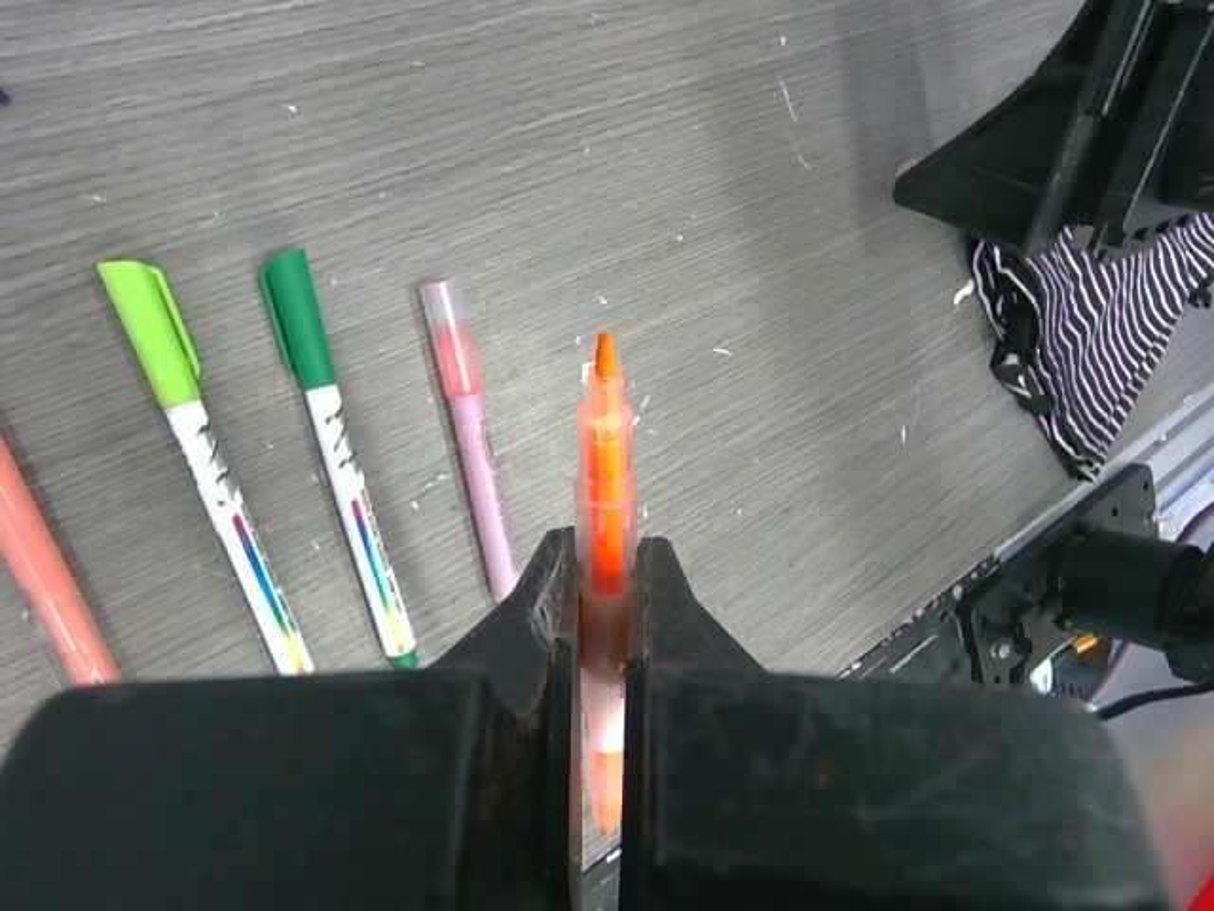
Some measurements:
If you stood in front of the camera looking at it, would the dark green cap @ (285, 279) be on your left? no
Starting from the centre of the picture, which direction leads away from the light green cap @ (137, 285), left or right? right
